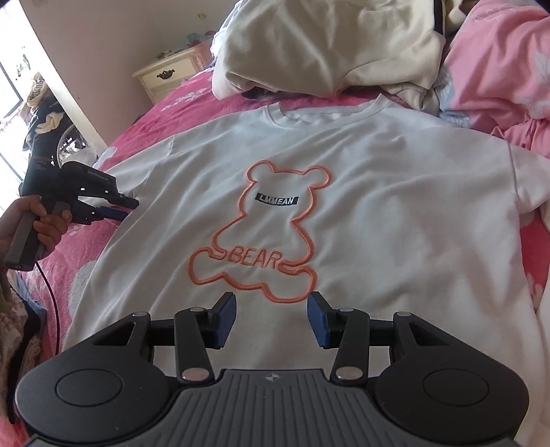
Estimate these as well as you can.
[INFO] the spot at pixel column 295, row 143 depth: 347 mm
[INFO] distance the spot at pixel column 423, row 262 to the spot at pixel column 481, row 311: 64 mm
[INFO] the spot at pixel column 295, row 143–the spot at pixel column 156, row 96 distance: 1299 mm
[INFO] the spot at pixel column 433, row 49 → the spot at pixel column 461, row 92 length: 75 mm
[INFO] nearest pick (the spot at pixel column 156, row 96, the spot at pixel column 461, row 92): the spot at pixel column 461, row 92
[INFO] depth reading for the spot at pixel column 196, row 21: 1151 mm
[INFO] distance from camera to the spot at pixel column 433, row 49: 253 mm
